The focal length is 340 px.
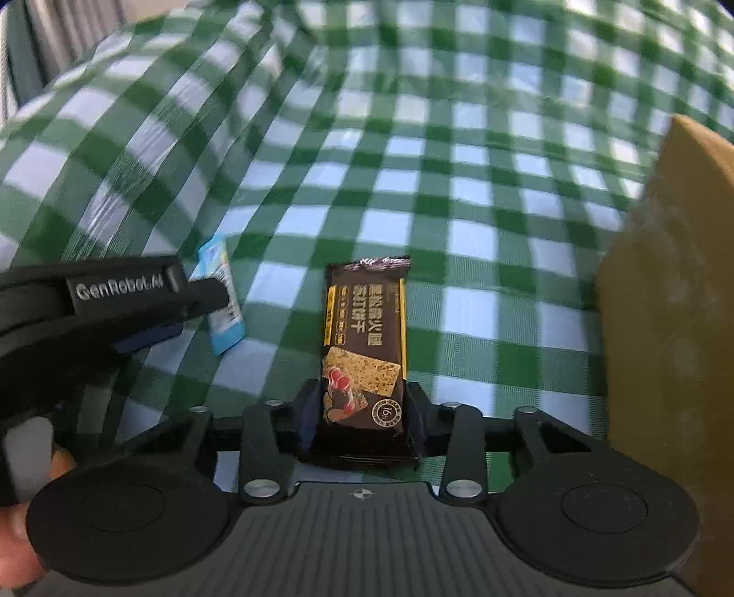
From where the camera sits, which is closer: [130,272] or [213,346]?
[130,272]

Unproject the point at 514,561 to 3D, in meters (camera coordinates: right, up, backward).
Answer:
(0.022, -0.037, -0.036)

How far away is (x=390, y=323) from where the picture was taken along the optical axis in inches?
6.03

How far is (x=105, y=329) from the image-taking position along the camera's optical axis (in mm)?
105

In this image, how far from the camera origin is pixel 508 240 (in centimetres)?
22.0

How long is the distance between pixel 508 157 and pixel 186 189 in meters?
0.288

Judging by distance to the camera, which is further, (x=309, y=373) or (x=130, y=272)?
(x=309, y=373)

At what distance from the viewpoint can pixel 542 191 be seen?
0.820 feet

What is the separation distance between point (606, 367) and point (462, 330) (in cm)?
8.9

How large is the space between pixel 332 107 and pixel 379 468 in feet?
1.109

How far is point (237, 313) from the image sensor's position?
0.195 m

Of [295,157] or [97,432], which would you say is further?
[295,157]

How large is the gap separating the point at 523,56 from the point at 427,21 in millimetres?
106

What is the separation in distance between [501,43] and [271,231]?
303 millimetres

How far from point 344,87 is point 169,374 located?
323 millimetres

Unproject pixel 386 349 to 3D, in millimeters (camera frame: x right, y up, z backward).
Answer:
(9, -18, -145)

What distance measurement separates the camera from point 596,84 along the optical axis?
0.248 meters

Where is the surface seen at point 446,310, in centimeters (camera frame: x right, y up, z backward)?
(4.6, -0.2, -19.1)

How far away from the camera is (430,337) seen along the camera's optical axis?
0.183 m

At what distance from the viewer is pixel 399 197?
0.246 metres

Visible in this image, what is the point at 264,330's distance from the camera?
0.626ft

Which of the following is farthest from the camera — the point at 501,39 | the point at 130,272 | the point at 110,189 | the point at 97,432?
the point at 501,39

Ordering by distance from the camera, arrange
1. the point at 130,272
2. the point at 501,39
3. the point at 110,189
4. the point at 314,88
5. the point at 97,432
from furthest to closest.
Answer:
the point at 314,88
the point at 501,39
the point at 110,189
the point at 97,432
the point at 130,272
